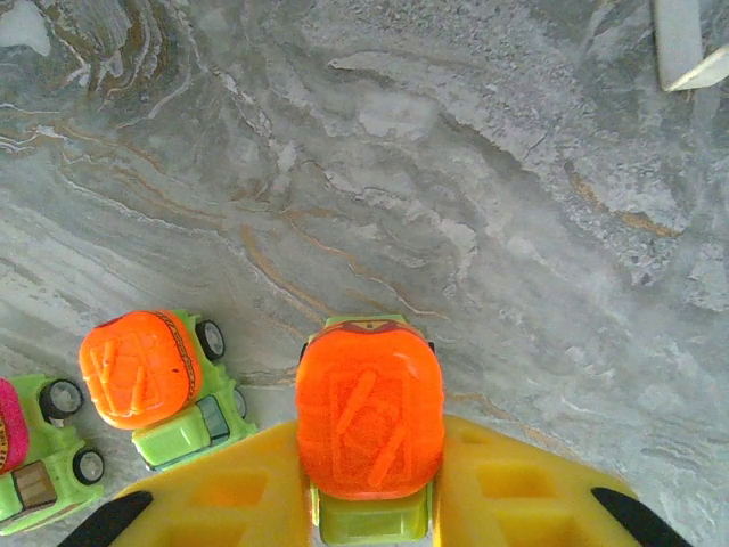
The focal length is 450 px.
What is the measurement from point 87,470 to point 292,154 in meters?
0.122

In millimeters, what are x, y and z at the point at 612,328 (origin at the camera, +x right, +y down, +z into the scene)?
(75, 17, 135)

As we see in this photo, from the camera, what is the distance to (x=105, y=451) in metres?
0.151

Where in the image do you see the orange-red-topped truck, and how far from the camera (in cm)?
(369, 406), 7.2 cm

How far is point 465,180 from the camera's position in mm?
139

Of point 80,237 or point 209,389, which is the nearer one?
point 209,389

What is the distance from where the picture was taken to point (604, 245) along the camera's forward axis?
0.135 meters

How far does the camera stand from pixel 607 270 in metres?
0.135

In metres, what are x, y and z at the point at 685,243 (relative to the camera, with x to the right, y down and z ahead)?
(0.096, -0.009, 0.133)

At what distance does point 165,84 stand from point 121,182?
36mm

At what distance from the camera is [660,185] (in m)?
0.133

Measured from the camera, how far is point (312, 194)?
14.4cm

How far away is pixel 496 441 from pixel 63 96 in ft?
0.567

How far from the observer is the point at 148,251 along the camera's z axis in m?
0.149

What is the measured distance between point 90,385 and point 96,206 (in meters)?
0.068

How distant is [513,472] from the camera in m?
0.071
